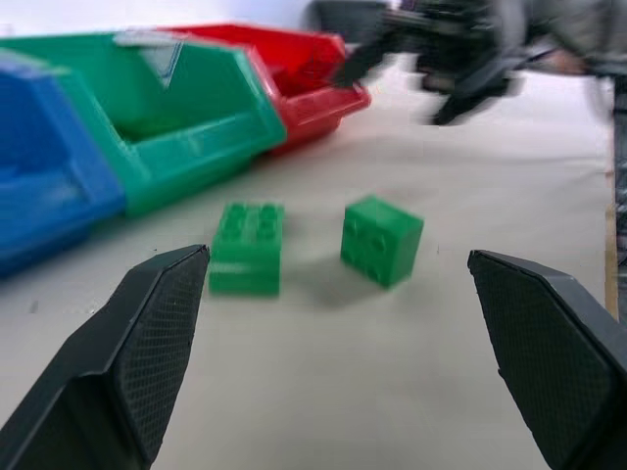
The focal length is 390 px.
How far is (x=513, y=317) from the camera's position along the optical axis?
0.08 meters

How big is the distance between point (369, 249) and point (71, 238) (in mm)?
148

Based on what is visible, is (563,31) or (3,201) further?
(563,31)

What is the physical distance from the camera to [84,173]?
169 mm

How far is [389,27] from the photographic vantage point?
248mm

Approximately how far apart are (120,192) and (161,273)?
123 mm

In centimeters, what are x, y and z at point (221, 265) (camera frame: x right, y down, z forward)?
(-4.0, 1.3, 16.9)

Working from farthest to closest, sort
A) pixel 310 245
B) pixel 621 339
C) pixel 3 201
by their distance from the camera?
pixel 310 245 → pixel 3 201 → pixel 621 339

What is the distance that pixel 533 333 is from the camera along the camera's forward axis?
0.07 meters

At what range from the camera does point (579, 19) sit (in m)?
0.26

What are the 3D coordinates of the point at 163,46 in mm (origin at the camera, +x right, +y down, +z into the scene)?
(-114, -145, 290)

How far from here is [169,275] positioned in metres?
0.08

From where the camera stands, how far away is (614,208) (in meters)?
0.26

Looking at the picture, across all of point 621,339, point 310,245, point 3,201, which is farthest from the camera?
point 310,245

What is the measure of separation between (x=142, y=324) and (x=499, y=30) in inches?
10.00

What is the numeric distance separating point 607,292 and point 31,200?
266 mm

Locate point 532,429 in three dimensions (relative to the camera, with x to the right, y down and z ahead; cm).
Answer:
(4.3, 3.8, 7.3)

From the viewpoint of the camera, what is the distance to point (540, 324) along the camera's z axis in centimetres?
7.1

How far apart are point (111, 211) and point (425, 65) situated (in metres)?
0.22

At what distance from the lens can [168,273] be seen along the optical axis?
2.96 inches

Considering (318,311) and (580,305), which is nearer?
(580,305)
